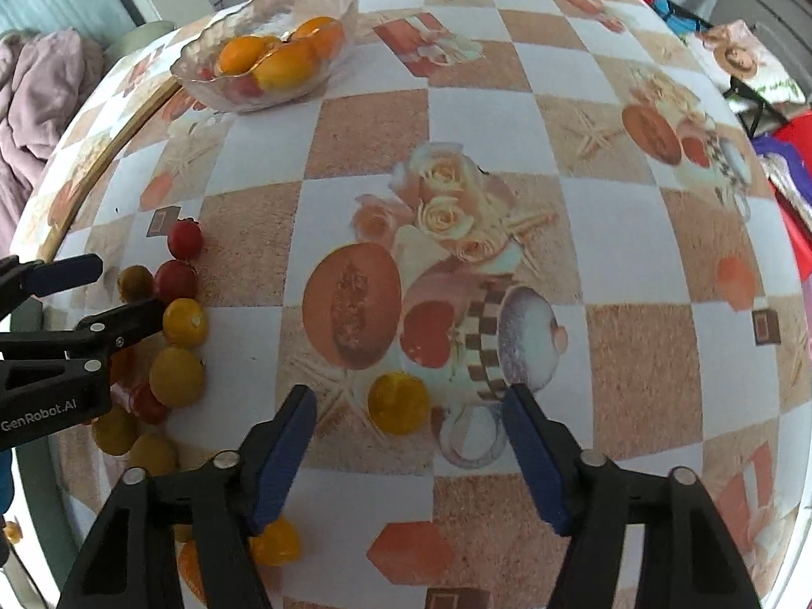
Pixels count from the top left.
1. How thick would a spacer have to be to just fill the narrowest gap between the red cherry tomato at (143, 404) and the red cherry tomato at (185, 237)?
6.4 cm.
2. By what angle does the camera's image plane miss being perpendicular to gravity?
17°.
